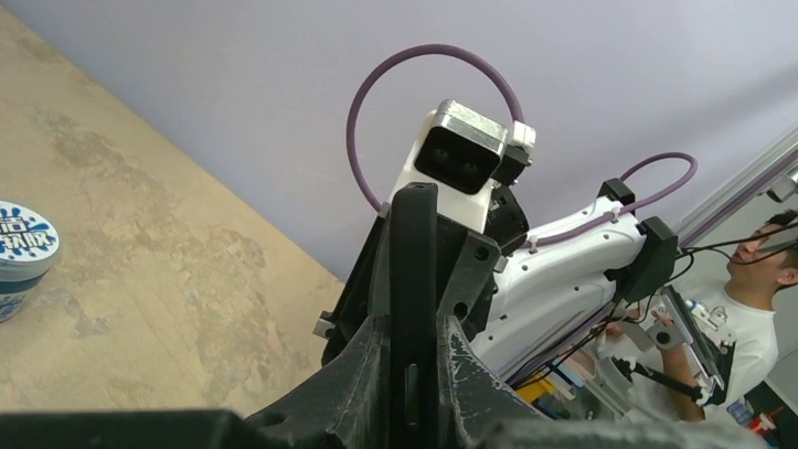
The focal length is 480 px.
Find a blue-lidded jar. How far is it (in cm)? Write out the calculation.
Position in the image: (12, 239)
Opposite edges: (12, 203), (12, 316)
Size in pixels = 316 − 203 = 113 px
Real size ≈ 8.2 cm
Depth = focal length × real size / size in pixels = 480 × 8.2 / 113 = 34.8 cm
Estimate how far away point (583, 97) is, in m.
0.704
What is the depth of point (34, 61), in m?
0.584
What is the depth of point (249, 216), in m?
0.705
